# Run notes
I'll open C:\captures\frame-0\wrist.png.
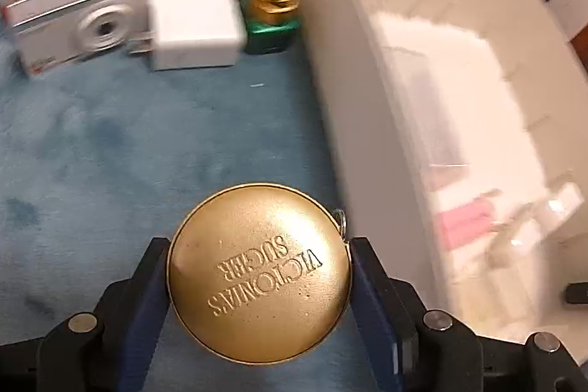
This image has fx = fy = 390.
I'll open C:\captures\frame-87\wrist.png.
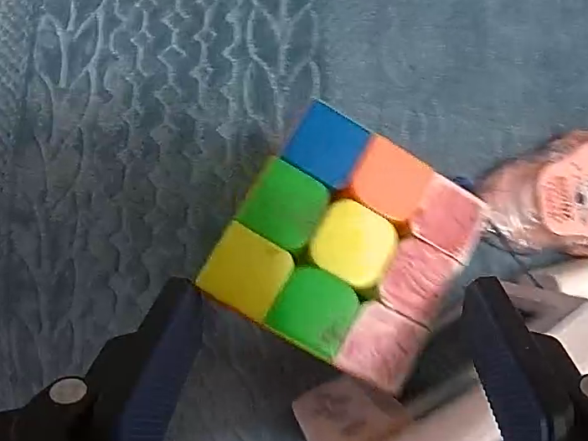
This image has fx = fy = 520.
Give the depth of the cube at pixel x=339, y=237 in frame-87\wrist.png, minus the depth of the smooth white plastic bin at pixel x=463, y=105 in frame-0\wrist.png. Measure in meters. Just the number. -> -0.191
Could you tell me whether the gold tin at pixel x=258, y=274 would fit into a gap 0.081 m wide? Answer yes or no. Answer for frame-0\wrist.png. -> Yes
